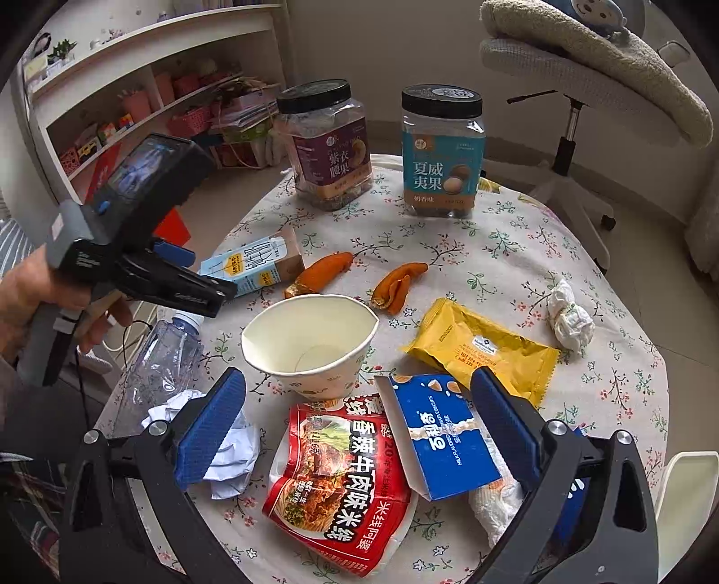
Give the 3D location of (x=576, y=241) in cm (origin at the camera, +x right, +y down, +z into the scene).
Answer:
(32.1, -7.8, 31.2)

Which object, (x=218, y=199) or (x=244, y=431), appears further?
(x=218, y=199)

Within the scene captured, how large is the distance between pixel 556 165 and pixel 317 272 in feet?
2.539

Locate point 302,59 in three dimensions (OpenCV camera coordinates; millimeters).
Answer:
(-259, -1063, 903)

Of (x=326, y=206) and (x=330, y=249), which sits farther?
(x=326, y=206)

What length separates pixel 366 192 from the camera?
383 mm

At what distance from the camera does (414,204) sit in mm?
331

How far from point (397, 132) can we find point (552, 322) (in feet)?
3.801

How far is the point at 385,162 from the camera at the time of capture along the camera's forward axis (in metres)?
0.415

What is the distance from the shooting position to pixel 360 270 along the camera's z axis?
29.7cm

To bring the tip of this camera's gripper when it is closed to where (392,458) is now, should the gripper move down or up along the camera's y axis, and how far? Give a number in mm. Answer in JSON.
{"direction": "down", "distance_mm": 66}

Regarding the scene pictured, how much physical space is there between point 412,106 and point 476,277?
7.61 inches

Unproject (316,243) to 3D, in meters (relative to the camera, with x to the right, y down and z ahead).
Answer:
(-0.053, -0.060, 0.329)

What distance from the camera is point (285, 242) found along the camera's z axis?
287 mm

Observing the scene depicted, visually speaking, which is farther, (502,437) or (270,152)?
(270,152)

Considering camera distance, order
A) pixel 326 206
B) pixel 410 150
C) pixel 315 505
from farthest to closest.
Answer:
pixel 326 206 > pixel 410 150 > pixel 315 505

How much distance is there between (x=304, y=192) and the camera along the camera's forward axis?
1.229 feet

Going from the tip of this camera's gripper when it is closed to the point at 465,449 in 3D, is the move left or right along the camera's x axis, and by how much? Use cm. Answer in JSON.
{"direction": "right", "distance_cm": 6.3}

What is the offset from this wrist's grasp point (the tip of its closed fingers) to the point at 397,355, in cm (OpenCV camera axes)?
(3.1, 1.7, 10.5)

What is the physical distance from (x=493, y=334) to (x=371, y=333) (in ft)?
0.416

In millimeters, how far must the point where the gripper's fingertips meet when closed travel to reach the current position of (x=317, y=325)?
60

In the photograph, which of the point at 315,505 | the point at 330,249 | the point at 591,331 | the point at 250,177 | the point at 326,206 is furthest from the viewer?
the point at 250,177

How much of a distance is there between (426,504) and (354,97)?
1.352 metres

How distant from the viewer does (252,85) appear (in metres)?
0.823

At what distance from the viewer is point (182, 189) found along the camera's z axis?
0.136 meters

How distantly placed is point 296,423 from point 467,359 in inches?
5.59

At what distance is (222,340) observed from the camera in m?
0.258
